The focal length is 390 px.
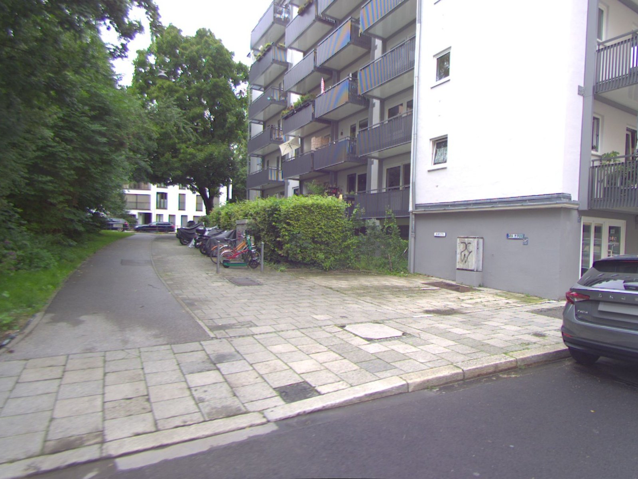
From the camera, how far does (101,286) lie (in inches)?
339

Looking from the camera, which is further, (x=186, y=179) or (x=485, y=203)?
(x=186, y=179)

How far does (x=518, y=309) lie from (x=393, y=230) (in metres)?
6.85

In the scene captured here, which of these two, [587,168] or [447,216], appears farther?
[447,216]

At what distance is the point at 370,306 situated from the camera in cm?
772

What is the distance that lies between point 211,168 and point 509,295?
98.2ft

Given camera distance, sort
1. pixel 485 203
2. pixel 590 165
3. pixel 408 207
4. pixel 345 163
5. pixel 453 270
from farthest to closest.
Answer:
pixel 345 163, pixel 408 207, pixel 453 270, pixel 485 203, pixel 590 165

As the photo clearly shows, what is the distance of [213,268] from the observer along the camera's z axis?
12.4 m

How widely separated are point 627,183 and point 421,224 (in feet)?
19.7

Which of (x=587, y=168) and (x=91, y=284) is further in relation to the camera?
(x=587, y=168)

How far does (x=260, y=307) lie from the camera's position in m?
7.39

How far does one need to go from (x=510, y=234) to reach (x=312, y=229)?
6010mm

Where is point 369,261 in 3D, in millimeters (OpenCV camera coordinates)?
(1883, 767, 14406)

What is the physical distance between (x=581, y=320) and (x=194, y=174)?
115 feet

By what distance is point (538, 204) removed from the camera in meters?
9.61

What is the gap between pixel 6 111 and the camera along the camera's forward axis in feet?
22.2

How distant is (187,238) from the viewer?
24832 mm

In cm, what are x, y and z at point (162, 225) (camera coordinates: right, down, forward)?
(-2027, -177, 5219)

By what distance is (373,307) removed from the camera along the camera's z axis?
7585 millimetres

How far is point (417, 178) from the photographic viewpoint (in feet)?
45.3

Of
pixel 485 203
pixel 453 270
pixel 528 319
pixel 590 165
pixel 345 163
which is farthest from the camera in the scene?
pixel 345 163

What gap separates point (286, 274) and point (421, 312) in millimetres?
5210

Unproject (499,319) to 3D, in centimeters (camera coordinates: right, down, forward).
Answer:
(327, 139, 693)
